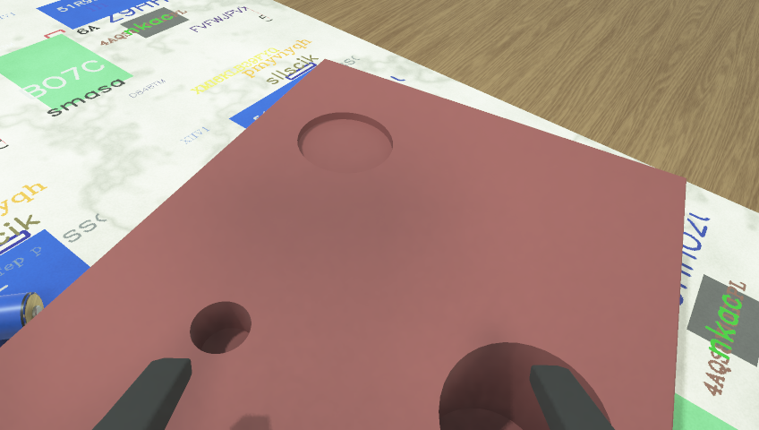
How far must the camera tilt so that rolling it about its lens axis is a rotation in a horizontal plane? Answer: 43 deg
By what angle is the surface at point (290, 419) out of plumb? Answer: 90 deg
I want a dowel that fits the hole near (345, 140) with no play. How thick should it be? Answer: 3 centimeters
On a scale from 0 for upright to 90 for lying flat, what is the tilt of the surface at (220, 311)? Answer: 0 deg
